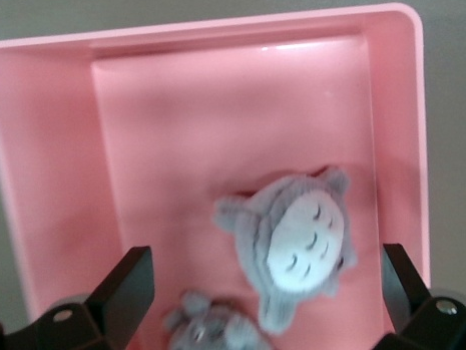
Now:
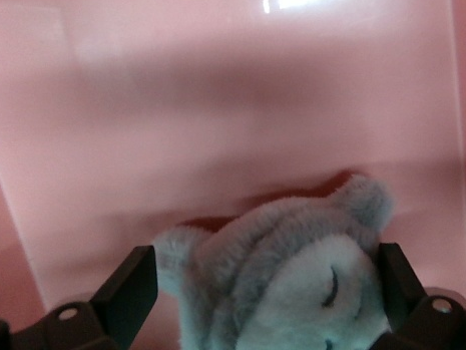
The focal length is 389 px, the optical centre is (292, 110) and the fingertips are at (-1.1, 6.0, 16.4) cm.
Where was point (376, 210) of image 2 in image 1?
[340, 183]
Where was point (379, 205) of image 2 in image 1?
[341, 181]
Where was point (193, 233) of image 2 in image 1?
[240, 196]
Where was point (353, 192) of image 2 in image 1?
[329, 174]
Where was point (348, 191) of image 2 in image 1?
[326, 173]
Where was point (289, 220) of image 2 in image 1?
[297, 181]
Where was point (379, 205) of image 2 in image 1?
[341, 181]
